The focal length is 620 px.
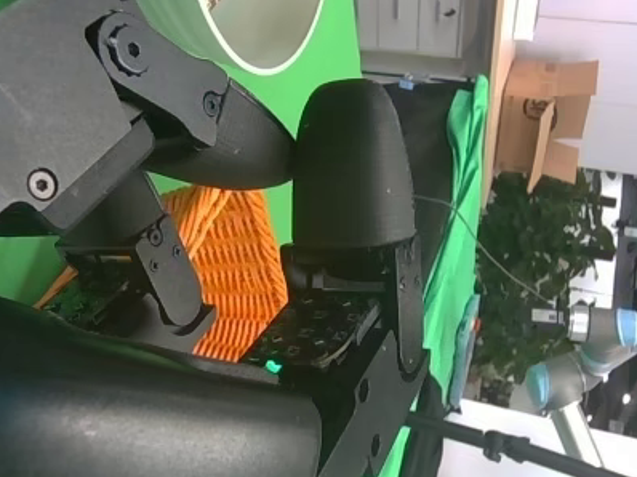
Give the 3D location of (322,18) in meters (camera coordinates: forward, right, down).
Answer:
(0.664, 0.005, -0.231)

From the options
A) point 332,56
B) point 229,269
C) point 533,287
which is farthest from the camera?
point 533,287

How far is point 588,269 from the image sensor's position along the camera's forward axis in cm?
440.2

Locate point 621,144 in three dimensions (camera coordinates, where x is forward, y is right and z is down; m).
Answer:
(2.638, 1.294, -0.399)

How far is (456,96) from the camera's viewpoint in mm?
1342

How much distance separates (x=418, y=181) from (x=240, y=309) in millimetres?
790

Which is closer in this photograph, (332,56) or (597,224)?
(332,56)

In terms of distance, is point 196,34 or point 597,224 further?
point 597,224

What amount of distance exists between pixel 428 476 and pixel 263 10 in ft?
3.638

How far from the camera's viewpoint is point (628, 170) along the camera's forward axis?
272.4 cm

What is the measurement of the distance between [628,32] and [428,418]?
1987 millimetres

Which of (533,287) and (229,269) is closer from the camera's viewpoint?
(229,269)

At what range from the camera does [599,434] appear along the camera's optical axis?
6.108 feet

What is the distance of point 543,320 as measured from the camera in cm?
124.1

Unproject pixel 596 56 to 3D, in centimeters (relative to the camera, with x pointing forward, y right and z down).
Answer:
(240.2, 107.4, -70.2)

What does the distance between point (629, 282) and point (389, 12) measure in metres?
3.872

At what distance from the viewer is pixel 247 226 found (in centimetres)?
41.9

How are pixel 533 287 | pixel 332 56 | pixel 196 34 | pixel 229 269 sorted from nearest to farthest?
pixel 196 34, pixel 229 269, pixel 332 56, pixel 533 287

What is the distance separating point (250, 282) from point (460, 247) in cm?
95.8

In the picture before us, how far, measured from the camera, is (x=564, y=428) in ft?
5.066

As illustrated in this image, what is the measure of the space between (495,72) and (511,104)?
31.1 cm

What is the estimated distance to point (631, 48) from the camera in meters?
2.338

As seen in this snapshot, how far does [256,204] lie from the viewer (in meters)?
0.411
